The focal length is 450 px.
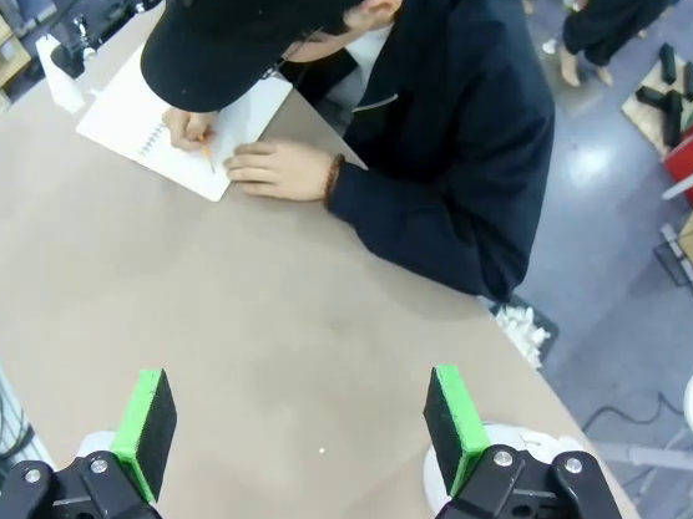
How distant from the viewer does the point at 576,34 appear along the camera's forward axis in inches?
59.30

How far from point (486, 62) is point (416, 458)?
459 millimetres

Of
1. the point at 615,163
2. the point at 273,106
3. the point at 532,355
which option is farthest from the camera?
the point at 615,163

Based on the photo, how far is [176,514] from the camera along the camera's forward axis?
1.580 feet

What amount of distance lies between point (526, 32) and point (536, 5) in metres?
1.943

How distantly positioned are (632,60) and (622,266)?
3.759 feet

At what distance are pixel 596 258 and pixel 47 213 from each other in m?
1.718

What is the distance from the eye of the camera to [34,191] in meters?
0.576

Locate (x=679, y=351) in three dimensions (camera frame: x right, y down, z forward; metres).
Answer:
(1.374, 0.367, 1.481)

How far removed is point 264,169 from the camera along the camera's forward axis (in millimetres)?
558

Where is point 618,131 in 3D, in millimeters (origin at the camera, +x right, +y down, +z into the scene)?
(1210, -577, 1710)

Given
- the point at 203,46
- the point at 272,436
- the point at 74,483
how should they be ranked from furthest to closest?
the point at 272,436, the point at 203,46, the point at 74,483

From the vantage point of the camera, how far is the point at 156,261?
0.560m

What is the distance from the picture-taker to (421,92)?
19.53 inches

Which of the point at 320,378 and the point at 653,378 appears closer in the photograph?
the point at 320,378

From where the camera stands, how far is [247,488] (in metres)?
0.497

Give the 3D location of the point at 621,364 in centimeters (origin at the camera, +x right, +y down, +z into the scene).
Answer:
(103.9, 38.7, 146.2)

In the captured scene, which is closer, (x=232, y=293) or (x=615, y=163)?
(x=232, y=293)

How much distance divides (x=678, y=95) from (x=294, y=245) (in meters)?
2.137

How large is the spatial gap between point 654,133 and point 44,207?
7.393 feet

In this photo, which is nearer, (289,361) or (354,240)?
(289,361)

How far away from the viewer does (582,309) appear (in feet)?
4.952

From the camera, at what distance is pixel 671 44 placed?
1.933m
